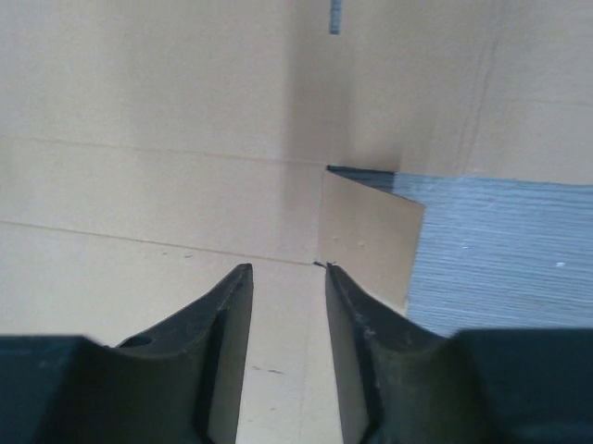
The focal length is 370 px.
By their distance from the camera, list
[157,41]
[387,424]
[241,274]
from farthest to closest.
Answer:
[157,41], [241,274], [387,424]

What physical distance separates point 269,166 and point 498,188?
0.11 m

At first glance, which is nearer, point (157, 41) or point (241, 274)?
point (241, 274)

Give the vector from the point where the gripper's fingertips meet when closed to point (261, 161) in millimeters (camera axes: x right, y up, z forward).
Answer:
(-14, 52, 44)

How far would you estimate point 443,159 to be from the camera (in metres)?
0.17

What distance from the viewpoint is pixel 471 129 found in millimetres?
165

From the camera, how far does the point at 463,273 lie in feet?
0.65

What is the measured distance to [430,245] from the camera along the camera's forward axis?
0.640 ft

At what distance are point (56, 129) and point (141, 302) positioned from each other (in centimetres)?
12.5

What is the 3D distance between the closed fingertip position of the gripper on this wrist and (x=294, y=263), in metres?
0.07

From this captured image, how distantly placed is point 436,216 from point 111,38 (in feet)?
0.62

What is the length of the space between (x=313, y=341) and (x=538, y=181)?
0.16 metres

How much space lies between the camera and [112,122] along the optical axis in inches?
7.88

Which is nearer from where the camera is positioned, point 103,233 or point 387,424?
point 387,424

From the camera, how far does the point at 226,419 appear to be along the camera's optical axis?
93mm

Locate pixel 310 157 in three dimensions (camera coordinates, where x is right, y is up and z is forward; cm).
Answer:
(1.0, 3.5, 18.7)

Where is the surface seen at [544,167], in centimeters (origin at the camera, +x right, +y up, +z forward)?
(11.7, 2.7, 16.6)

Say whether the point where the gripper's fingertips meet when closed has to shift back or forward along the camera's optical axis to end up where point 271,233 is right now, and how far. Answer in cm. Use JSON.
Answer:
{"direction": "forward", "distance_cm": 6.2}

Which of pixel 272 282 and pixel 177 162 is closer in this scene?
pixel 177 162

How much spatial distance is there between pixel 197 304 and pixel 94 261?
18.6 centimetres

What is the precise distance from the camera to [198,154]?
0.20 meters

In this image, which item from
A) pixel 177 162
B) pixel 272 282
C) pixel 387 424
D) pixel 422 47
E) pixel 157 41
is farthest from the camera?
pixel 272 282

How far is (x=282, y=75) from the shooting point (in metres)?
0.17

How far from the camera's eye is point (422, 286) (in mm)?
207

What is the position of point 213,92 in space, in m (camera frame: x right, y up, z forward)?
(-0.039, 0.067, 0.182)

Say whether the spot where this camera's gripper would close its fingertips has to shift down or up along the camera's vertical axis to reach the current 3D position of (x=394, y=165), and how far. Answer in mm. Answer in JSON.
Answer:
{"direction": "up", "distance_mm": 48}

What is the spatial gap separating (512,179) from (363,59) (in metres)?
0.09
